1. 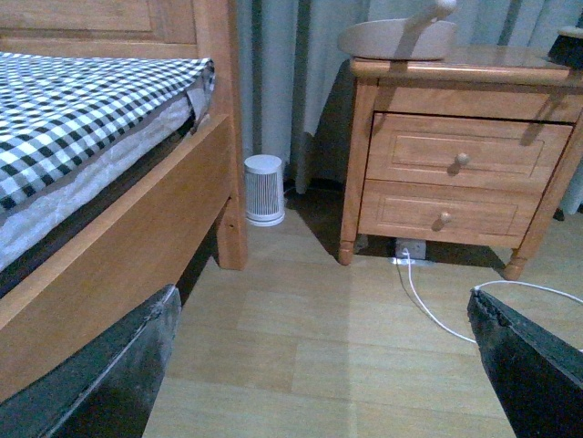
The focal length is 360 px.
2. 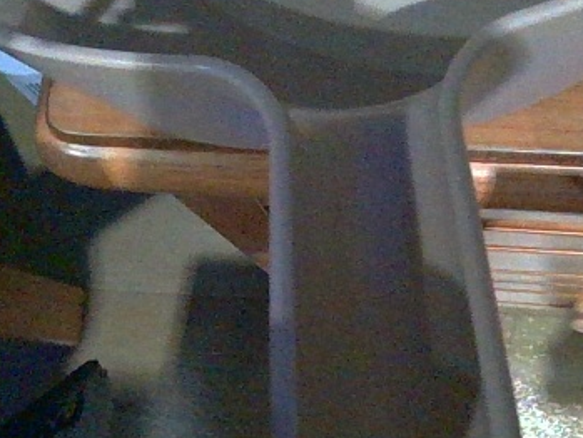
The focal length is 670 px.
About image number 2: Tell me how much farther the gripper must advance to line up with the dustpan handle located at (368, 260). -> 8 millimetres
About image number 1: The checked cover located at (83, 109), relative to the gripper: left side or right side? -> left
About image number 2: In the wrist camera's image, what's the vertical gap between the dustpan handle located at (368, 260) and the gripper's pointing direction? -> up by 19 millimetres
